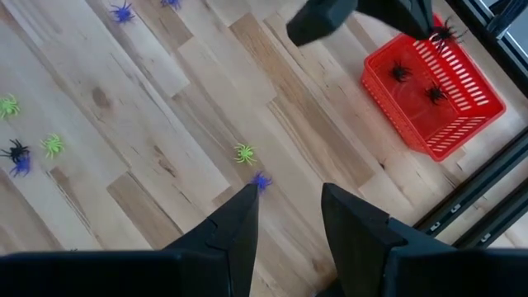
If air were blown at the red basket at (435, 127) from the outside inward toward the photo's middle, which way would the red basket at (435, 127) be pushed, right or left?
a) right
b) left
b
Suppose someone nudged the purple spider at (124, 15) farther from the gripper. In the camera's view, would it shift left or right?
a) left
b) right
a
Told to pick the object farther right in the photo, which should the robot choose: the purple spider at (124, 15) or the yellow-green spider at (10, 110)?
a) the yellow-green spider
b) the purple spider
b
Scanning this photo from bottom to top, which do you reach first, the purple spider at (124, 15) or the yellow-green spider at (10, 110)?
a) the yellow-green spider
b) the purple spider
a
